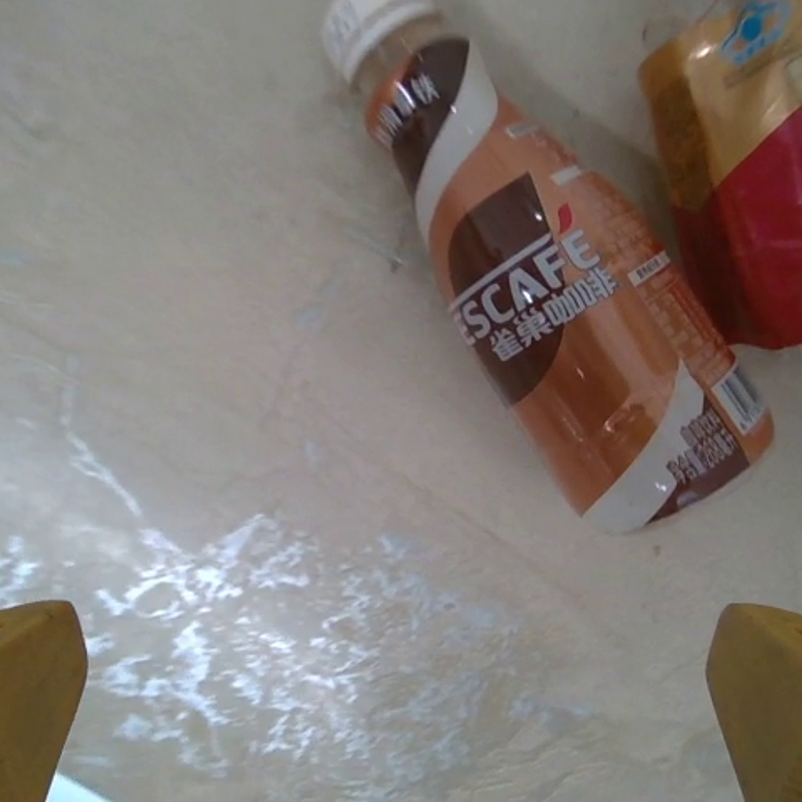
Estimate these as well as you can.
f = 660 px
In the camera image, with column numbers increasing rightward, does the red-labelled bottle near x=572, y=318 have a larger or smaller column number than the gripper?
larger
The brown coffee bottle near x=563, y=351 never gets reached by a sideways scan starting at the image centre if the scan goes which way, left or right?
left
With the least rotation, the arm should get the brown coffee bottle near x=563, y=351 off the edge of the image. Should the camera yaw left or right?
left
